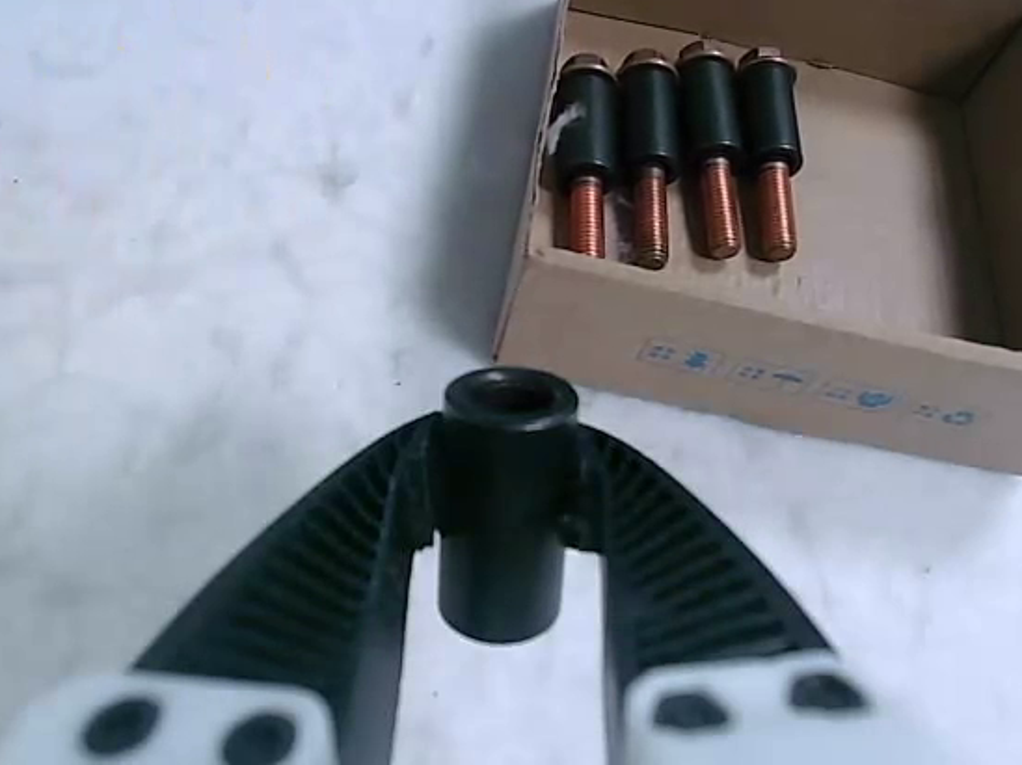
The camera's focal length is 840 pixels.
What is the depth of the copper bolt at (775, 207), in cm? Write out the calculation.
Physical size ≈ 3.0 cm
Opposite edges: (772, 162), (779, 261)
Size in the image = √((779 − 772)² + (261 − 162)²) = 99 px
Depth = focal length × physical size ÷ size in the image = 840 × 3.0 ÷ 99 = 25.5 cm
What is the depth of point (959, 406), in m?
0.198
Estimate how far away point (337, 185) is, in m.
0.239
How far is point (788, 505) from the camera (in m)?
0.211
